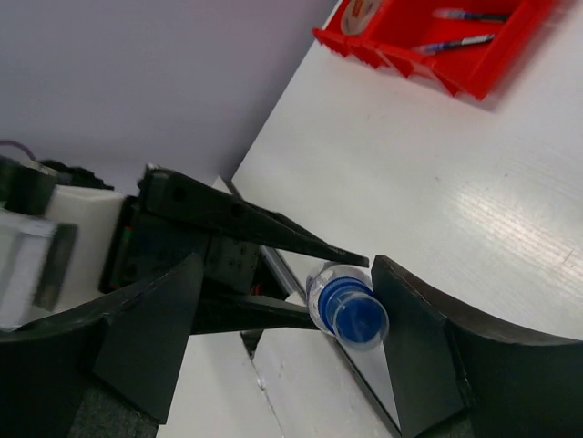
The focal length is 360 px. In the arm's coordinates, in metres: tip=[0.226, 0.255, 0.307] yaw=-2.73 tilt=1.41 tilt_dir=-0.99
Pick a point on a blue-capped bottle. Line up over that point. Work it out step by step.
Blue-capped bottle: at (347, 312)
Where the gripper would land: (515, 335)
Gap right in the picture: about 0.034 m, ignoring height (the point only appears left of the landing spot because of the viewpoint)
Gap up in the picture: about -0.027 m, ignoring height (the point only appears above the landing spot because of the viewpoint)
Picture right, in the arm's axes = (cos(yaw), sin(yaw)) = (cos(-2.73), sin(-2.73)) = (-0.916, -0.400)
Picture up, in the arm's axes = (-sin(yaw), cos(yaw)) = (0.400, -0.916)
Move = gap right * picture right + gap up * picture up = 0.034 * (-0.916, -0.400) + (-0.027) * (0.400, -0.916) = (-0.042, 0.011) m
New position = tip + move = (0.226, 0.255) + (-0.042, 0.011) = (0.184, 0.266) m
Length of the move = sqrt((-0.042)^2 + 0.011^2) = 0.043 m
Lined up before moving (within 0.02 m)? 0.043 >= 0.02, so no
